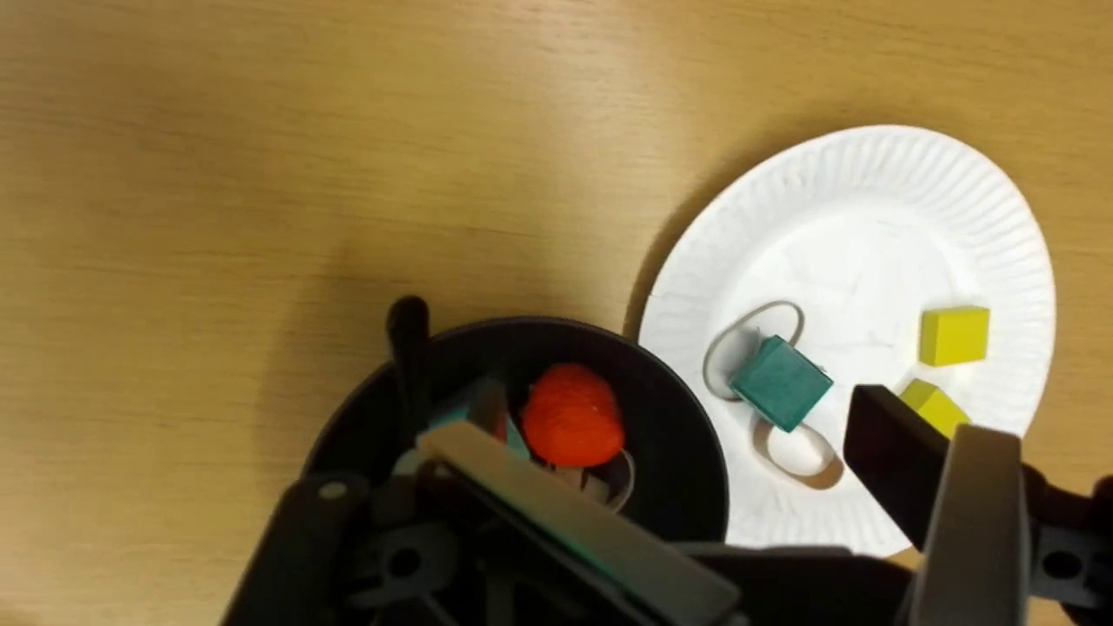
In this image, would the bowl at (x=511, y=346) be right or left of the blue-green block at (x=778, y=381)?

left

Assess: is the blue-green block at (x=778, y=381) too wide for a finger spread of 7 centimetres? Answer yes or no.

No

